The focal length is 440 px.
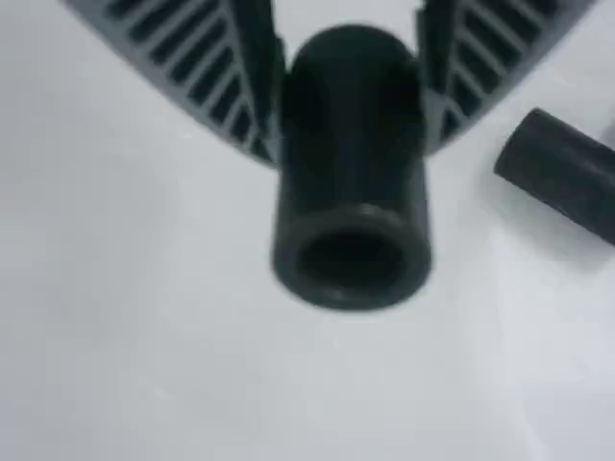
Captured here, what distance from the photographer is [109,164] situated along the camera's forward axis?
22.7cm

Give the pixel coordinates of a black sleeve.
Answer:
[350, 206]

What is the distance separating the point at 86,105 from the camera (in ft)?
0.744

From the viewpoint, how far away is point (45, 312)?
0.227 metres

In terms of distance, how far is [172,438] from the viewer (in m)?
0.230

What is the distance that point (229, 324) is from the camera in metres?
0.231

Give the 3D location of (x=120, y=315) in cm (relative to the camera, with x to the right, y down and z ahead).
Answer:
(-9.5, 4.8, 22.9)

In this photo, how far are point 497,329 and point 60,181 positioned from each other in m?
0.244

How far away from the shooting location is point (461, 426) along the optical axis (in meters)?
0.235

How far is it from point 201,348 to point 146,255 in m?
0.056

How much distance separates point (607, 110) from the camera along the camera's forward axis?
0.776 feet

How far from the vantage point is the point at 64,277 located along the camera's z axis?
22.7 cm

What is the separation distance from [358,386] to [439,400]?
0.144 ft

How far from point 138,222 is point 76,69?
0.278 ft

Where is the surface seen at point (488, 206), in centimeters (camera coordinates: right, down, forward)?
(10.0, -1.0, 23.5)
